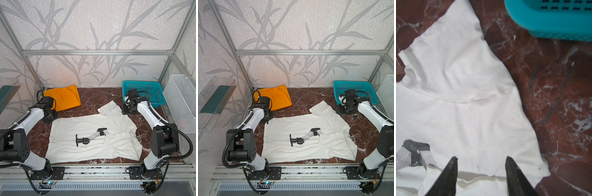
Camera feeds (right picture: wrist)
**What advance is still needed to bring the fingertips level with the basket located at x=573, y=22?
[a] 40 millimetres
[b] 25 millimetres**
[a] 40 millimetres

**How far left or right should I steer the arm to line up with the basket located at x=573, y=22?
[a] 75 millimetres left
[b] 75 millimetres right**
[b] 75 millimetres right

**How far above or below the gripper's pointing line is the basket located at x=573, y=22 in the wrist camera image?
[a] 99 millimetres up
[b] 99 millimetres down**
[a] 99 millimetres up

